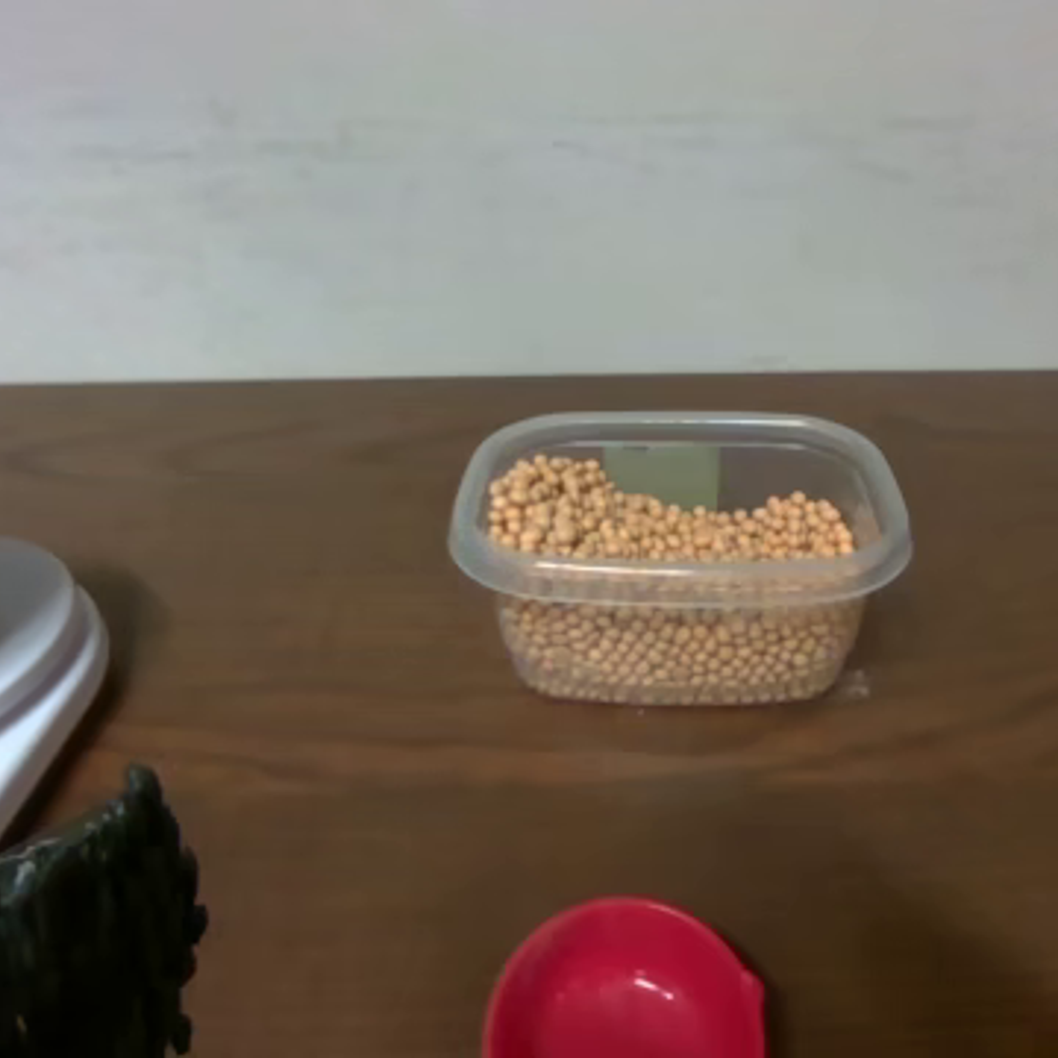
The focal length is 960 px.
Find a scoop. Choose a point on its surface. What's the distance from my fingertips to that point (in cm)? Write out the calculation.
Where the fingertips would meet: at (635, 874), depth ≈ 9.5 cm
Scoop: at (624, 985), depth ≈ 23.5 cm
Ahead = object depth - fingertip depth = 23.5 - 9.5 = 14.0 cm
Right of the fingertips ≈ -0.3 cm
Down from the fingertips ≈ 7.9 cm
Total distance = sqrt(ahead^2 + right^2 + down^2) = sqrt(14.0^2 + (-0.3)^2 + 7.9^2) = 16.1 cm
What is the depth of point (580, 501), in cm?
37.1
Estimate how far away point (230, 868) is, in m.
0.292
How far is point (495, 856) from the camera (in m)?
0.296
